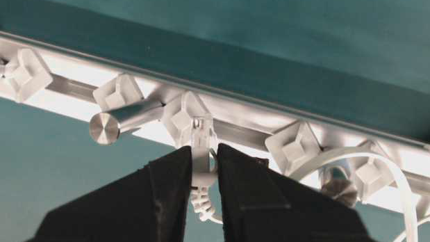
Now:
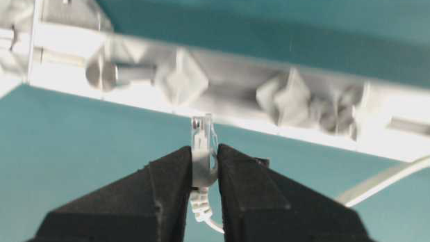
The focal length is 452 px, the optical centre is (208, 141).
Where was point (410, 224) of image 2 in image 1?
hidden
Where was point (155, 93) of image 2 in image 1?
[6, 85]
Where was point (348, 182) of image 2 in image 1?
hidden
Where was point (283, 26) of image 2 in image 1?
[142, 25]
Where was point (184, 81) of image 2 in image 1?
[27, 76]
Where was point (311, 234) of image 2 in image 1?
on the gripper
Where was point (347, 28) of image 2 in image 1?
[201, 32]
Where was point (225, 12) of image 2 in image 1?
[91, 9]
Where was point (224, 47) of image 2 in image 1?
[89, 42]
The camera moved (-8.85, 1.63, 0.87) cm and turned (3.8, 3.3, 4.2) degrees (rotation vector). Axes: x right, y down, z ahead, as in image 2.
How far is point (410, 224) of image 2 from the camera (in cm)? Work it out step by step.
In image 1: hidden, so can't triangulate
Depth by eye ≈ 22.9 cm
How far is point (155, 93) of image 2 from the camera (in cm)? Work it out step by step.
In image 1: (6, 85)
Lens distortion: small
Without the rotation = (6, 85) rotated by (-3.8, -3.3, -4.2) degrees = (-28, 130)
Parallax in x = -28 − 155 = -183 px
Pixels from centre = -28 − 208 = -236 px
Depth = (focal length × move right − pixels from centre × move ahead) / parallax = (452 × (-8.85) − (-236) × 0.87) / (-183) = (-4000.2 − (-205.32)) / (-183) = -3794.88 / (-183) = 20.7 cm
